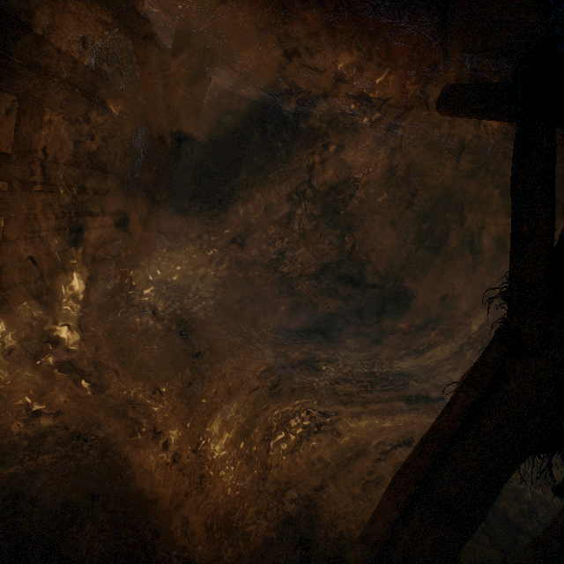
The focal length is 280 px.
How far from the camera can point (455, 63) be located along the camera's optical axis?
245 centimetres

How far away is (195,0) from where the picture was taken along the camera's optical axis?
3250mm

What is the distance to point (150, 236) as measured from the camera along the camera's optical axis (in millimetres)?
5039

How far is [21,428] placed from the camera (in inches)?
109

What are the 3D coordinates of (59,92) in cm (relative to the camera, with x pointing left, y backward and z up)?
(205, -260, 175)

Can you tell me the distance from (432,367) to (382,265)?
10.3 ft

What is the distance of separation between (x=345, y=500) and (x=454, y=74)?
462 cm

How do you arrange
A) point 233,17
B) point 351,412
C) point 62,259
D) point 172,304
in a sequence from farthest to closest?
point 172,304, point 351,412, point 62,259, point 233,17

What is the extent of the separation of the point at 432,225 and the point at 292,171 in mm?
3242

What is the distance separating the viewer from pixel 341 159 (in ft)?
18.8

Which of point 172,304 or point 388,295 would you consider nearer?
point 172,304

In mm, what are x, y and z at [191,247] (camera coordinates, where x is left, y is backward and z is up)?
(2207, -6891, 851)

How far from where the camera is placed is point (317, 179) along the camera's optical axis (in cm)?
591

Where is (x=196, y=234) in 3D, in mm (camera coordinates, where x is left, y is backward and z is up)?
(2046, -6785, 1134)

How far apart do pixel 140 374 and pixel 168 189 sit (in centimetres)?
308

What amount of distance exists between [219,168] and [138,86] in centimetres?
214

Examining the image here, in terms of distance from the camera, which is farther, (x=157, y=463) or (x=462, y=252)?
(x=462, y=252)

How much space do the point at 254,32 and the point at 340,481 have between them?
562cm

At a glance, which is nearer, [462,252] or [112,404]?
[112,404]

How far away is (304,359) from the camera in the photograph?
6.14 m

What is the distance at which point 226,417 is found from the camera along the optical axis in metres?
3.67

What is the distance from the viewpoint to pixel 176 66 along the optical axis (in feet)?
12.6

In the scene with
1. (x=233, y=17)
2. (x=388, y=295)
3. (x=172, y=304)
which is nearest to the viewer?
(x=233, y=17)
